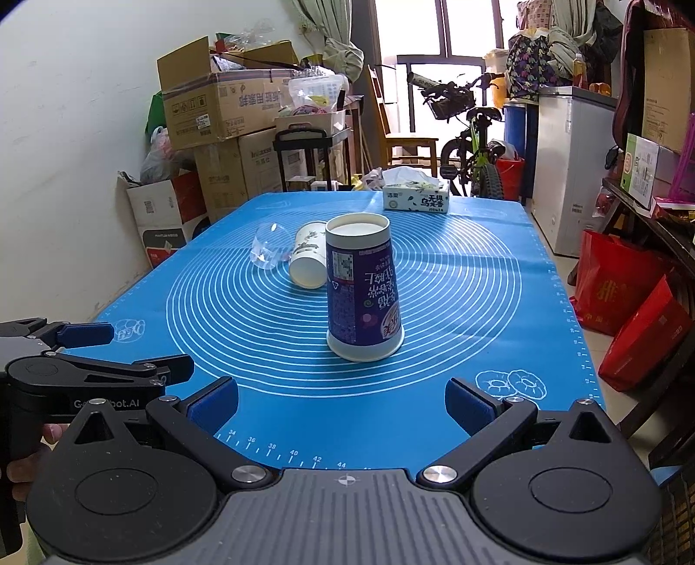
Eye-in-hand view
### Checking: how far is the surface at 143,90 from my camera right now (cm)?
100.0

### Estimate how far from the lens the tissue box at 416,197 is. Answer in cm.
60.1

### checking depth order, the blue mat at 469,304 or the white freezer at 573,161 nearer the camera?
blue mat

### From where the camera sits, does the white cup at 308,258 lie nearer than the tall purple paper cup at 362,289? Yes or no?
No.

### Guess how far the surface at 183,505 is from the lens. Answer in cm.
4.3

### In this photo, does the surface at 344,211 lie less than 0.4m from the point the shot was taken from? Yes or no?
No.

